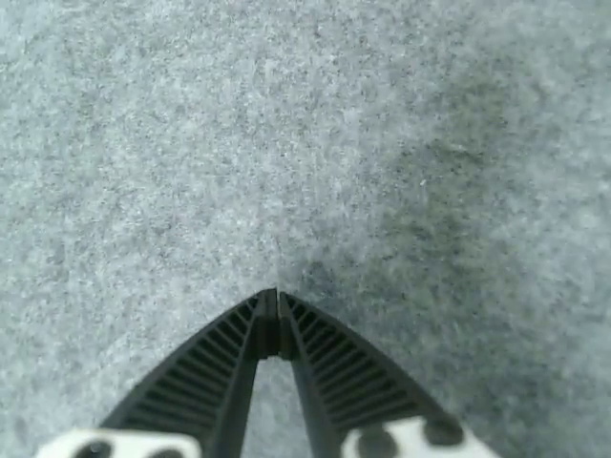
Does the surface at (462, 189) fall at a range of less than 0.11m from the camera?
No
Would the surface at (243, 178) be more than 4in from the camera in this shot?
Yes
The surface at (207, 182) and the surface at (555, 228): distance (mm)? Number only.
125
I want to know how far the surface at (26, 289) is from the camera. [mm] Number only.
169
